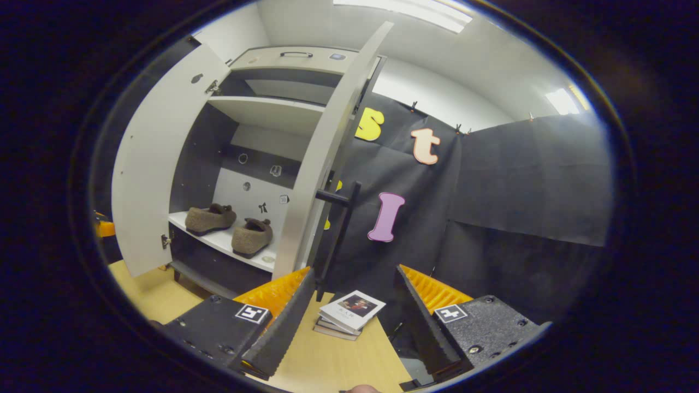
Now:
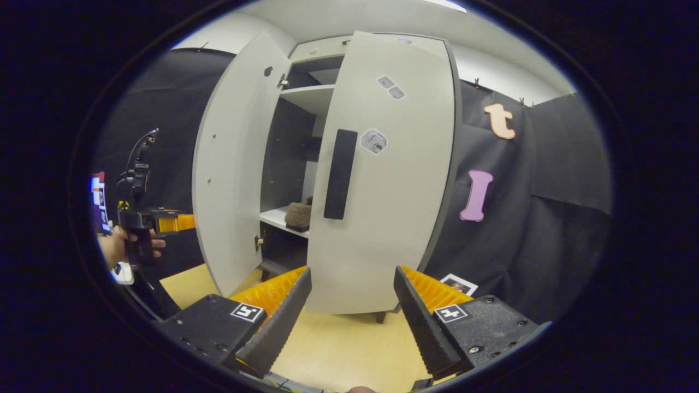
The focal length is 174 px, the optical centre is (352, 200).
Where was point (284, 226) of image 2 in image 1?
[185, 228]
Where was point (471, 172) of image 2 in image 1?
[381, 194]
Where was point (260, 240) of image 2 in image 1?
[168, 239]
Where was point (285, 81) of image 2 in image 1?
[216, 87]
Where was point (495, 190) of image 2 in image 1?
[406, 213]
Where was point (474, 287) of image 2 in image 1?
[381, 304]
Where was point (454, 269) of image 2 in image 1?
[360, 286]
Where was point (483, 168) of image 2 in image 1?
[395, 192]
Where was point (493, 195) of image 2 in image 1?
[404, 218]
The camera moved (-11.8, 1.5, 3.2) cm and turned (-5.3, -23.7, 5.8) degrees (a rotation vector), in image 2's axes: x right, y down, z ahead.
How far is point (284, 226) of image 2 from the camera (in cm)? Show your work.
In image 1: (185, 228)
Lens distortion: too large to triangulate
Depth by eye ≈ 47.9 cm
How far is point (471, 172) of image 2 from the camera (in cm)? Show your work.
In image 1: (381, 194)
Lens distortion: too large to triangulate
Depth by eye ≈ 77.7 cm
